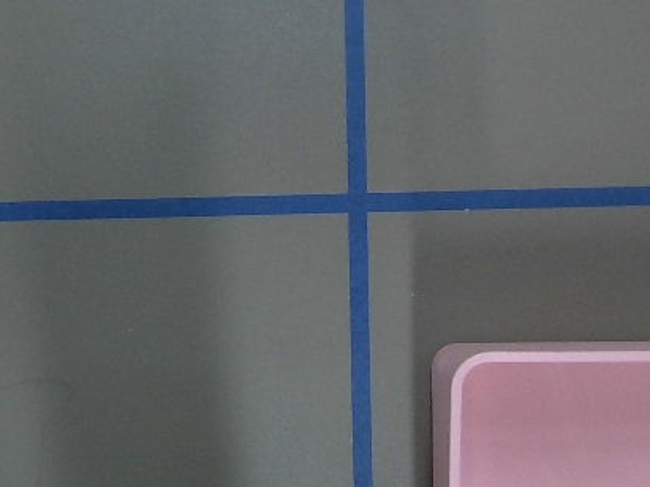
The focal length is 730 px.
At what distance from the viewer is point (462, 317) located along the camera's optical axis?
383 mm

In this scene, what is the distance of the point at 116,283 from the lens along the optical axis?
0.38 m

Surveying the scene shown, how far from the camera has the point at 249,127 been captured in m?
0.38

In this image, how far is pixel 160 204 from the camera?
38.2 cm

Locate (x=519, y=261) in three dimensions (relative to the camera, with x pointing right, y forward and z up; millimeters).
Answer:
(101, 384, -10)

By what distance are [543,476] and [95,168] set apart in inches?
11.12

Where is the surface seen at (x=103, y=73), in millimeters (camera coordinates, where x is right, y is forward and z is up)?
(-116, 382, 89)

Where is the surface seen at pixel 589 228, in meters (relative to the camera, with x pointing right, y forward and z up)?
(0.137, 0.385, 0.008)

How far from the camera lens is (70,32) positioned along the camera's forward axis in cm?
38.2

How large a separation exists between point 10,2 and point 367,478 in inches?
12.31

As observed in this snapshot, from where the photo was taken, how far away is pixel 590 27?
38.7 centimetres

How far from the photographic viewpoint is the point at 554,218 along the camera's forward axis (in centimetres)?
38.5

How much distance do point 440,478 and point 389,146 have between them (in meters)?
0.17

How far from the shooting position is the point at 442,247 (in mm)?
384

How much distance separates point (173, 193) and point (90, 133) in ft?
0.18

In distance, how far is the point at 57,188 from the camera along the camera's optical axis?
38.1 centimetres

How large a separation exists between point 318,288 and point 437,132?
102 mm

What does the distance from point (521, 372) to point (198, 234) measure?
7.16 inches
